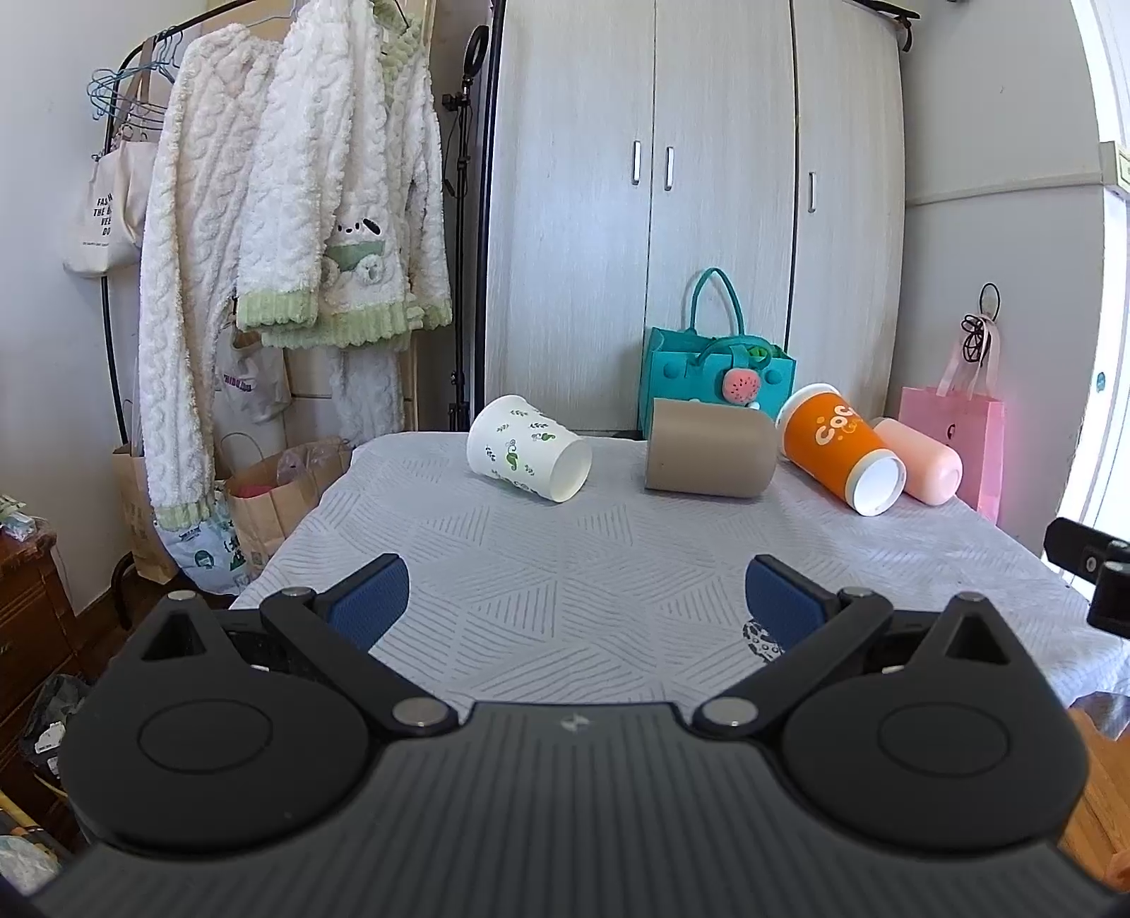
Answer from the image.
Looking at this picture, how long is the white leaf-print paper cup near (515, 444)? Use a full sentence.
The span of the white leaf-print paper cup near (515, 444) along its longest direction is 97 mm.
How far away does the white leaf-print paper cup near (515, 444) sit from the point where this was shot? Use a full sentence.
The distance between the lens and the white leaf-print paper cup near (515, 444) is 393 mm.
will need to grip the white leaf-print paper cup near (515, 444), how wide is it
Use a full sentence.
The white leaf-print paper cup near (515, 444) measures 58 mm across.
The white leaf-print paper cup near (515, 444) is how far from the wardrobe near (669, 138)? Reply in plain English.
Straight-line distance, the wardrobe near (669, 138) to the white leaf-print paper cup near (515, 444): 913 mm.
